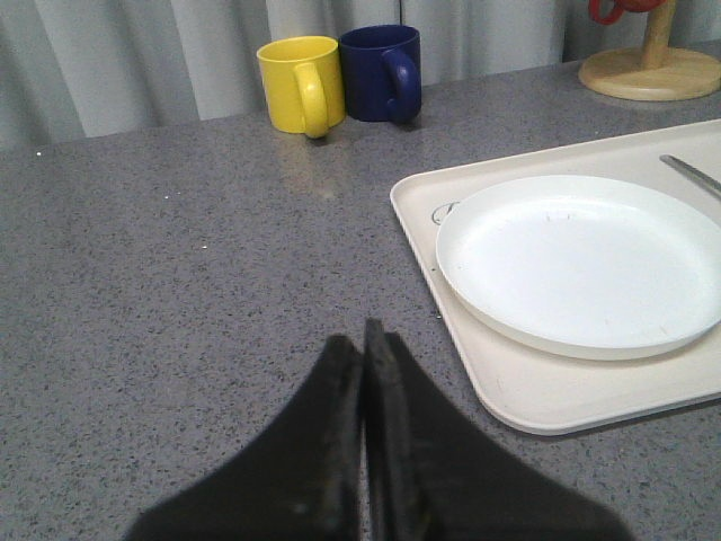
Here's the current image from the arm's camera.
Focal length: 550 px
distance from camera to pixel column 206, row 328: 37 centimetres
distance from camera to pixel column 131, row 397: 33 centimetres
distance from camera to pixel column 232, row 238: 45 centimetres
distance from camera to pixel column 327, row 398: 9 centimetres
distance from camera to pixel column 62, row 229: 49 centimetres
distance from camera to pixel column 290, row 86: 57 centimetres
